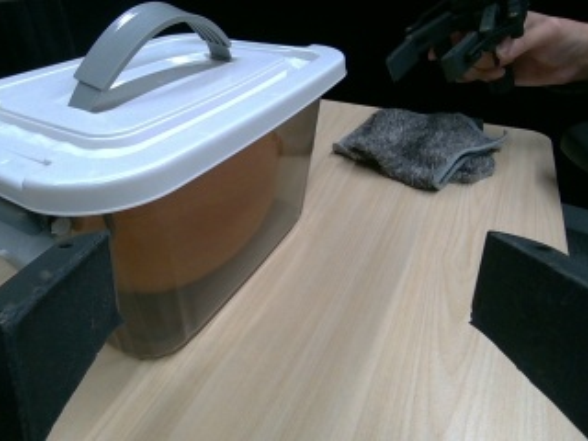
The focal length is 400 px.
Depth ordering question: the spot at pixel (225, 248) in front of the spot at pixel (153, 173) relative to the camera?
no
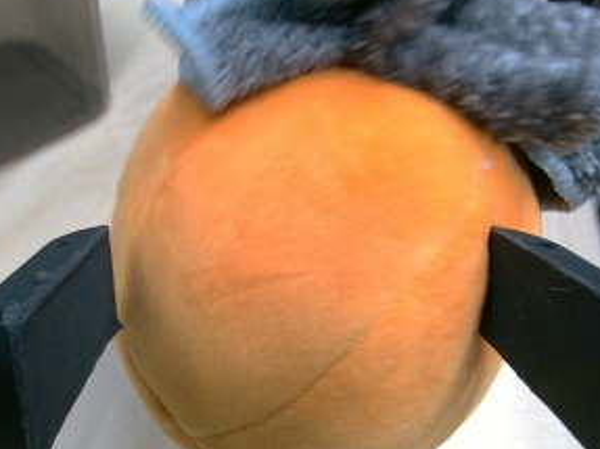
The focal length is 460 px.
Depth ordering question: the spot at pixel (40, 255) in front of the spot at pixel (55, 51) relative to the camera?
yes
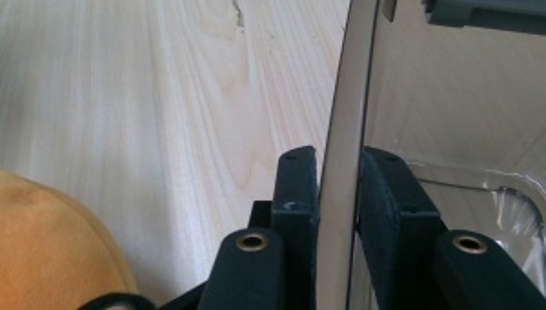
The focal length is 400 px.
Depth ordering question: the spot at pixel (228, 57) in front of the spot at pixel (352, 155) relative to the camera?
no
